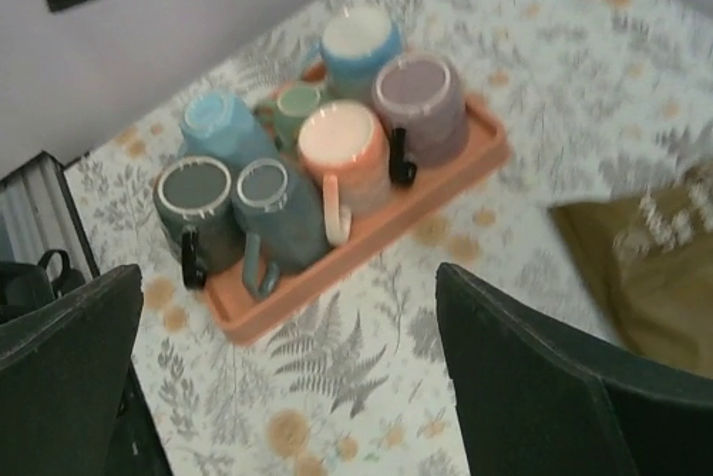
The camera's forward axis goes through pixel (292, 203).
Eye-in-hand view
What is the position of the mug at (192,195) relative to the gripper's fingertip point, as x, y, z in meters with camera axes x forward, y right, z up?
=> (0.380, -0.093, 0.026)
